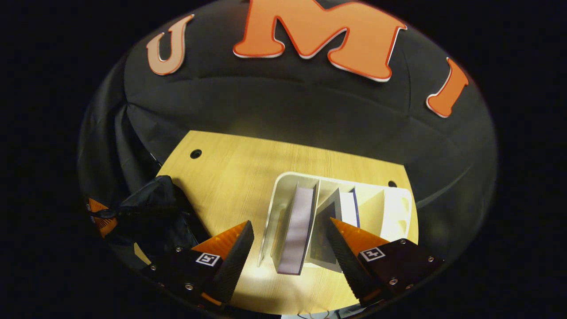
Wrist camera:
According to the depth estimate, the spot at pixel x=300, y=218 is 7.4 inches from the camera.
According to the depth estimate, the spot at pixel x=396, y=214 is 10.0 inches from the camera.
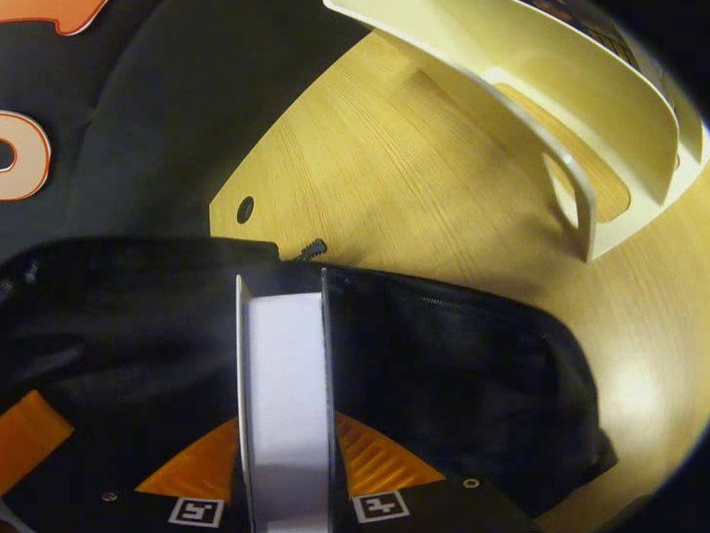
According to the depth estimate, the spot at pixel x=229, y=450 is 3.7 inches from the camera.
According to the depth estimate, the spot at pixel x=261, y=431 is 3.9 inches from the camera.
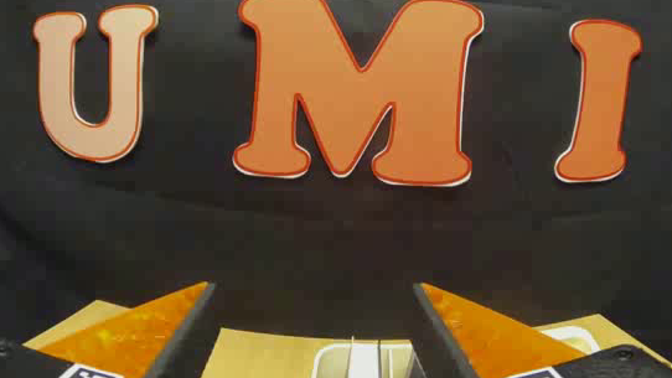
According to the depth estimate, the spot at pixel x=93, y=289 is 29.8 inches from the camera.
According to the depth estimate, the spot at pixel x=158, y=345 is 4.0 inches from the camera.
